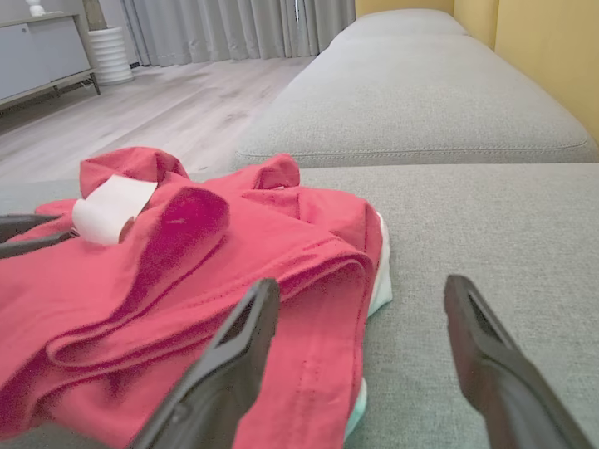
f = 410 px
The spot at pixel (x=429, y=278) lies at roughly 23.5 centimetres from the camera.
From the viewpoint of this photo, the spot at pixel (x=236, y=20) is 359.1 centimetres away.
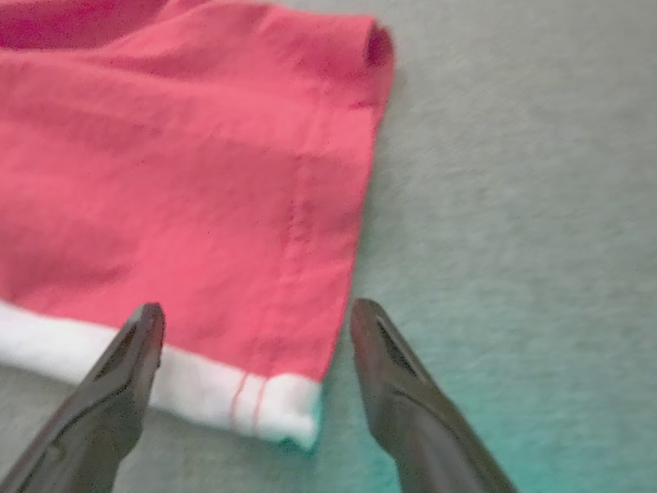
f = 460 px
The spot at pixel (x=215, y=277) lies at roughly 11.8 centimetres from the camera.
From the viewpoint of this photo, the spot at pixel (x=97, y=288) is 11.7 centimetres away.
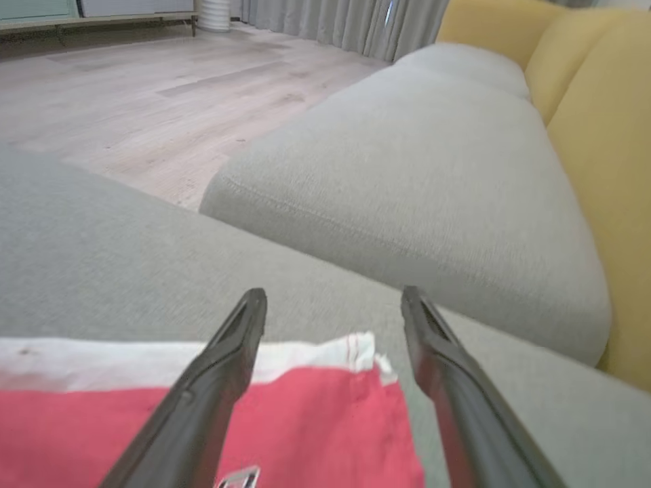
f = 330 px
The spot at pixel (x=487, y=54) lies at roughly 185.2 centimetres from the camera.
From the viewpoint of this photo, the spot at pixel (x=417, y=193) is 44.8 centimetres away.
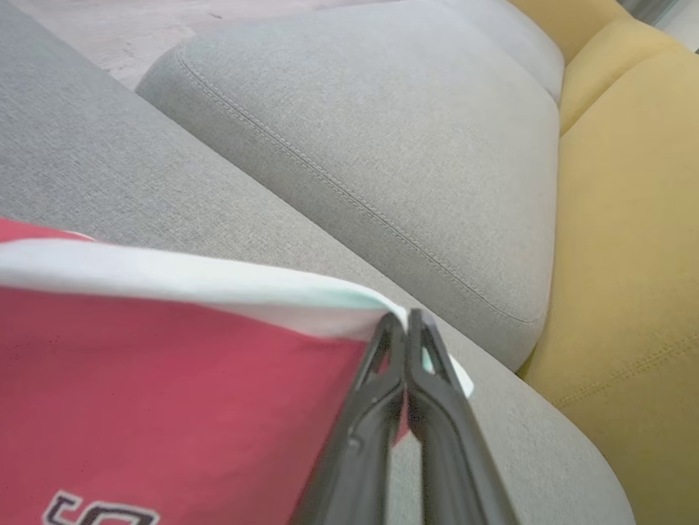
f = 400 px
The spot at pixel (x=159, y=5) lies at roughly 115.6 centimetres from the camera.
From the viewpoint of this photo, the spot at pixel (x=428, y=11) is 100.0 centimetres away.
